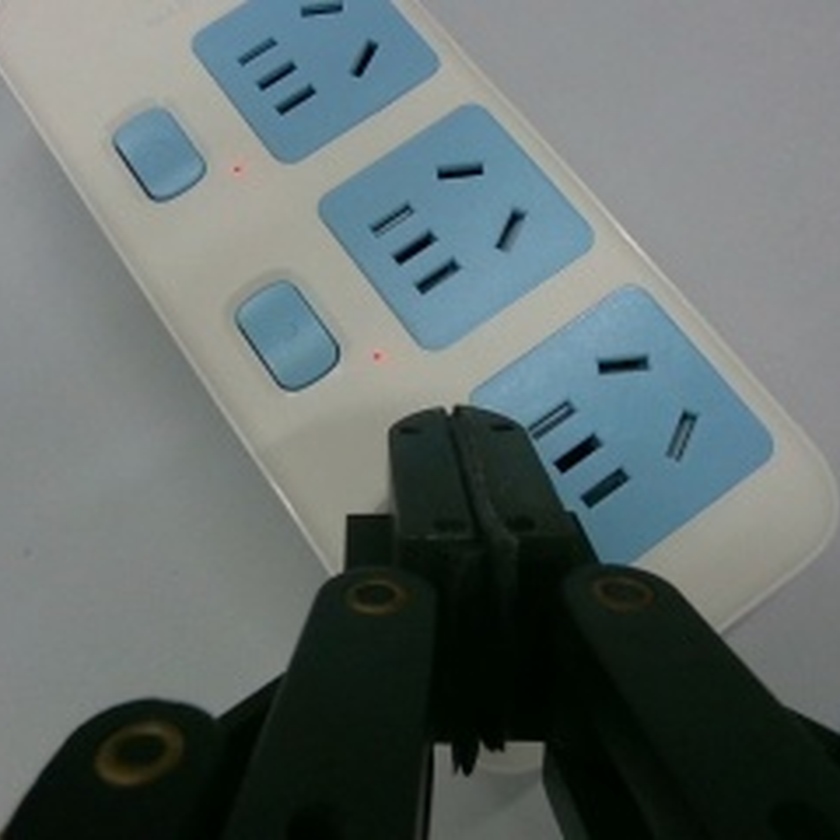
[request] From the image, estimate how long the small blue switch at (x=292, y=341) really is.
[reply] 18 millimeters
